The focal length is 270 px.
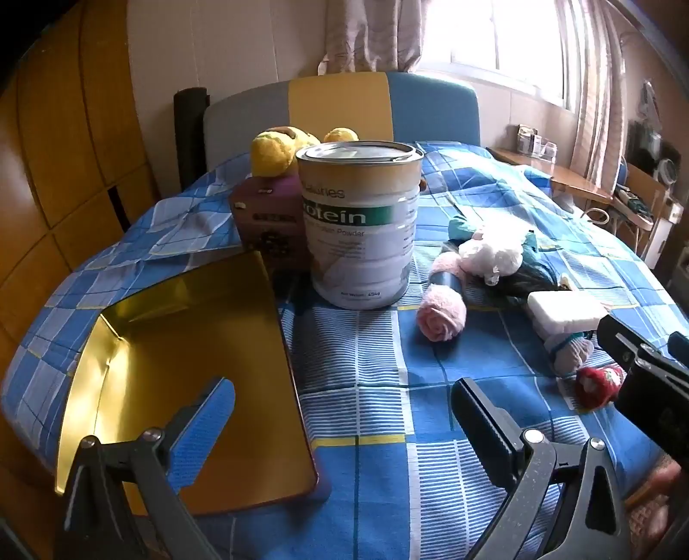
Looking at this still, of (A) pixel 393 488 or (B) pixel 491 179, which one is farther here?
(B) pixel 491 179

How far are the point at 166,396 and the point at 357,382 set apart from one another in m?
0.197

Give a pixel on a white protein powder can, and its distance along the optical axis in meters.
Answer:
(364, 224), 0.222 meters

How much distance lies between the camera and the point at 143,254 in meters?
0.459

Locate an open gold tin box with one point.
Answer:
[181,374]

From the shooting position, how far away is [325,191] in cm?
21.1

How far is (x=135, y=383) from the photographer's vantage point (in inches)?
9.06

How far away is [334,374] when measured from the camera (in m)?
0.222

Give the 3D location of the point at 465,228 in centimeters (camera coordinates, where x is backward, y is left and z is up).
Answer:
(-32.8, -17.1, 10.1)

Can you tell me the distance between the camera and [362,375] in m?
0.219

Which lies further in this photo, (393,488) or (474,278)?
(474,278)

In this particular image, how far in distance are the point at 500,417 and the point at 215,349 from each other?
0.871ft

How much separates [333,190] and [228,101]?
3.246 feet

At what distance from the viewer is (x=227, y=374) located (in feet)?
0.767

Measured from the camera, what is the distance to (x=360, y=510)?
0.140 meters

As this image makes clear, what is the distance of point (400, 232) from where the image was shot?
23.8 cm

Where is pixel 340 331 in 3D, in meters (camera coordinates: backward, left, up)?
(-0.266, 0.002, -0.031)

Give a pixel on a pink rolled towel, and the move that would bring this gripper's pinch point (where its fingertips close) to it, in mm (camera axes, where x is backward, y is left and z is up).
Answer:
[440, 316], offset (-100, -90, 20)

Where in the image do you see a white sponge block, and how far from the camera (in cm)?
(563, 309), 19.3 cm

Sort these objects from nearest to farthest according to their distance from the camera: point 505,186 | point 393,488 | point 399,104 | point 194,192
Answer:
point 393,488 < point 505,186 < point 194,192 < point 399,104

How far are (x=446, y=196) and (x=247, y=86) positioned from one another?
103.1 centimetres

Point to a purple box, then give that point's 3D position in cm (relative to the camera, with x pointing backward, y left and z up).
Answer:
[268, 219], at (-29.6, 8.7, 9.7)
